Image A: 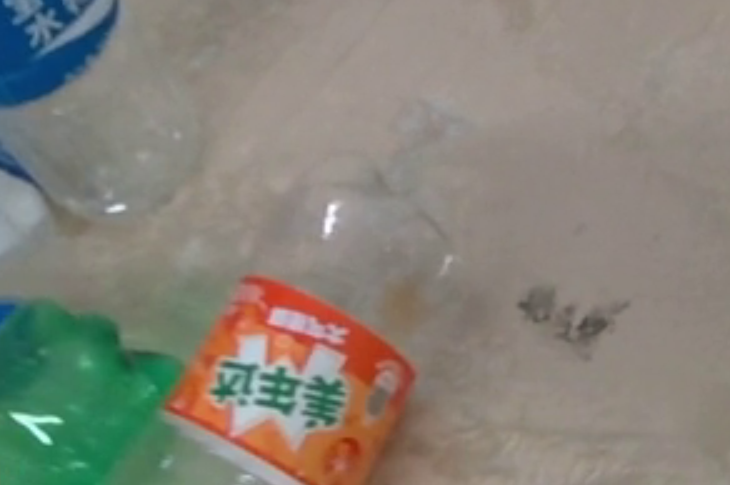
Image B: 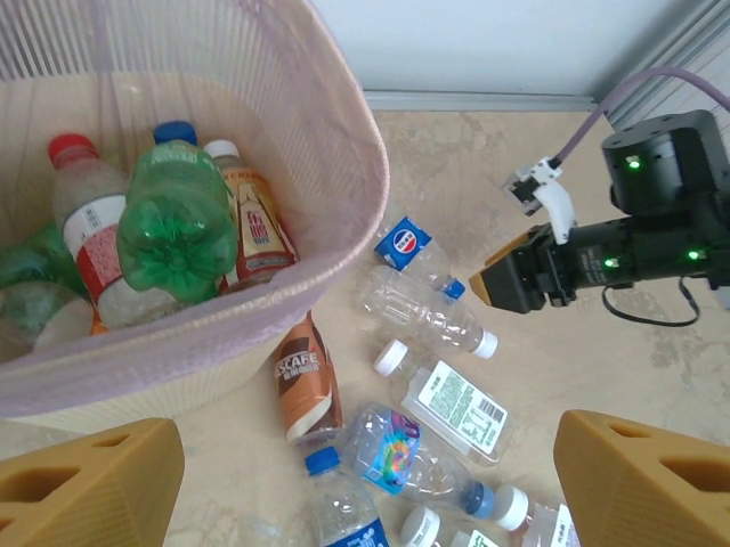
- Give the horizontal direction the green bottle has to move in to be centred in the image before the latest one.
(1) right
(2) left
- (1) right
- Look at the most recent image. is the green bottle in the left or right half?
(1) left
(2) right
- (1) left
